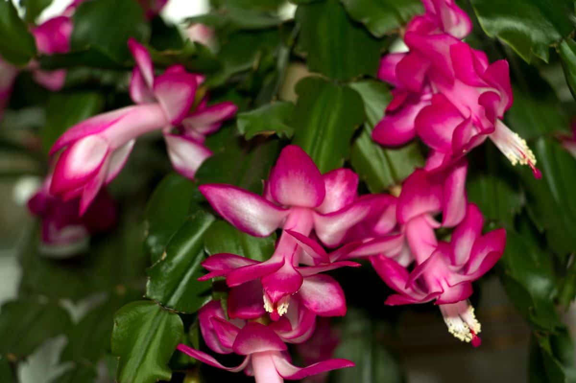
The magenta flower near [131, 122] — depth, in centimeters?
Approximately 32.0 centimeters.
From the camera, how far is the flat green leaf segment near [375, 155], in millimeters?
The depth is 316 millimeters.
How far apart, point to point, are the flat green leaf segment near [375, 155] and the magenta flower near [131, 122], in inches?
Best guess: 3.5 inches.
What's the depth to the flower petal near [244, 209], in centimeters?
Depth: 28.0 centimeters.
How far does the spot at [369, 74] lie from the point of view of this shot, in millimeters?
Close to 317 millimeters.
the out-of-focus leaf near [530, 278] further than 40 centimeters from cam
No.
